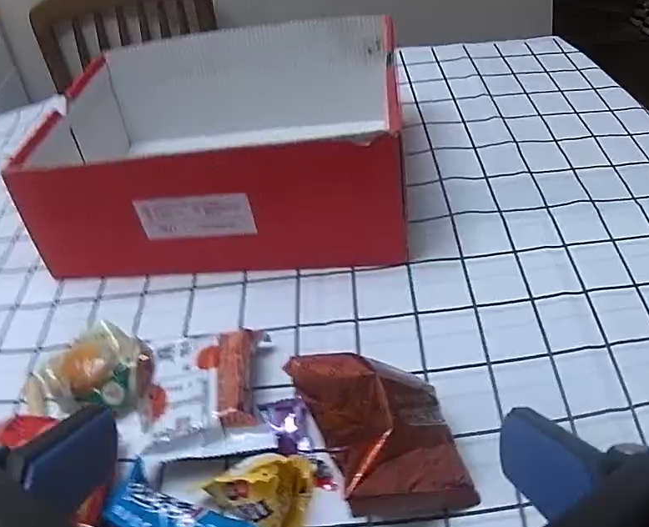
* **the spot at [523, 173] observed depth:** 0.489m
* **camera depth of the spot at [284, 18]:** 1.316m
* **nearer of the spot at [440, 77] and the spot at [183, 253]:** the spot at [183, 253]
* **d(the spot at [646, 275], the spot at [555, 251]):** 0.068m
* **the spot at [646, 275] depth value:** 0.385m
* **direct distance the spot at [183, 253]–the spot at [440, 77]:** 0.357m
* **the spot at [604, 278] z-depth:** 0.390m
